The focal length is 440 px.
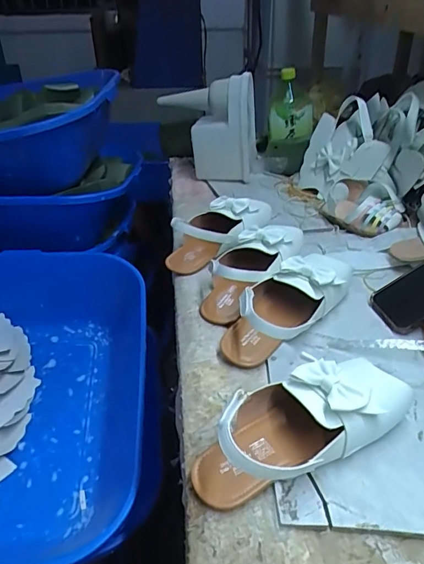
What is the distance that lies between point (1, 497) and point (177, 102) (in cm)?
79.8

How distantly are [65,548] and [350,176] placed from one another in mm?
751

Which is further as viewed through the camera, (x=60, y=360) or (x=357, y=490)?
(x=60, y=360)

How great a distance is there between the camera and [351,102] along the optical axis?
0.787 m

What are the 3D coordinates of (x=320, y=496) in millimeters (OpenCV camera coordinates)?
(89, 177, 363)

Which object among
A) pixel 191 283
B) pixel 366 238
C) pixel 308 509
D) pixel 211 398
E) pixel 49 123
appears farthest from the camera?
pixel 49 123

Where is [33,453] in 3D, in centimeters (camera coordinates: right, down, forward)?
(-31.7, 30.4, 78.0)

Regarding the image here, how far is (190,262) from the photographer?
0.663 meters

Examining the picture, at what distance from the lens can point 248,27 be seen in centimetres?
131.5

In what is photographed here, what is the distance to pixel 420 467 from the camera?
0.384 m

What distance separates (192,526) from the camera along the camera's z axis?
0.353 meters

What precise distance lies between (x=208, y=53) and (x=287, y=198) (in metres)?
0.887

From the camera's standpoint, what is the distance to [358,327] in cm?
53.4

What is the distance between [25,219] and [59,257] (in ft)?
0.349

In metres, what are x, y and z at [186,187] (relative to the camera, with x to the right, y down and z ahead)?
(-0.052, -0.192, 0.891)

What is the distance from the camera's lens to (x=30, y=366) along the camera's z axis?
0.890 meters

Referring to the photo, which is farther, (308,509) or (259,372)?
(259,372)

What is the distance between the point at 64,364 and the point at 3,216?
0.331 metres

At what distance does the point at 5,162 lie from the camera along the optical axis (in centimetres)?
82.1

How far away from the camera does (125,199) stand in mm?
978

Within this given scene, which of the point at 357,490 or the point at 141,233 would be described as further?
the point at 141,233

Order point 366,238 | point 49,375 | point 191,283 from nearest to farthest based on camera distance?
1. point 191,283
2. point 366,238
3. point 49,375

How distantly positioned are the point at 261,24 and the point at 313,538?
1.276m
